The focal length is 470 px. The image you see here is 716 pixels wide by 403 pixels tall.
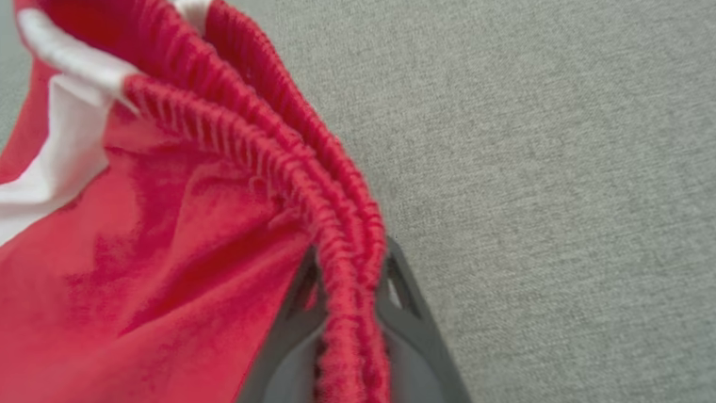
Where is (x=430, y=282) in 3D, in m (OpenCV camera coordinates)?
(0.023, 0.026, 0.148)

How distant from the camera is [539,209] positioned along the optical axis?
0.154 m

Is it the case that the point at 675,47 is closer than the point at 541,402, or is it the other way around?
the point at 541,402

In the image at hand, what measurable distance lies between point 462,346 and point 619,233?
6.0 centimetres

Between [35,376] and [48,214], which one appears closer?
[35,376]

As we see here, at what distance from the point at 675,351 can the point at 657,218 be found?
0.040m

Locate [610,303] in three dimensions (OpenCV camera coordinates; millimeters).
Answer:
(72, 29, 135)

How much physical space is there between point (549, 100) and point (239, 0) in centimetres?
18.7

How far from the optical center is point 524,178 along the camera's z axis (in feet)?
0.528

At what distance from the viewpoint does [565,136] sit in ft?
0.546

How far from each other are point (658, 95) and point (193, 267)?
0.168 meters

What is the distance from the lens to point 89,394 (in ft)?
0.431

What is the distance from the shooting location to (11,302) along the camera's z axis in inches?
6.44

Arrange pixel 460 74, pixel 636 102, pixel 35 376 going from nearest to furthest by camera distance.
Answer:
pixel 35 376 < pixel 636 102 < pixel 460 74

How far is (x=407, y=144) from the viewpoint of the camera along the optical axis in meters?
0.179

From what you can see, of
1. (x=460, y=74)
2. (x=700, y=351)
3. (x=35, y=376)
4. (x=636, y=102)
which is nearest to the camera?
(x=700, y=351)

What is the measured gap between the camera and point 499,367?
132 mm

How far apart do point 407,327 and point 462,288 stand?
0.073m

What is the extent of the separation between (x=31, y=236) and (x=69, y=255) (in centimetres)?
2.4

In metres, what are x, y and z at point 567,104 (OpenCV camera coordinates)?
(0.076, -0.035, 0.174)

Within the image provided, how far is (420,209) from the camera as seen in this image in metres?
0.163

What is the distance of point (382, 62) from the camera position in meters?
0.208
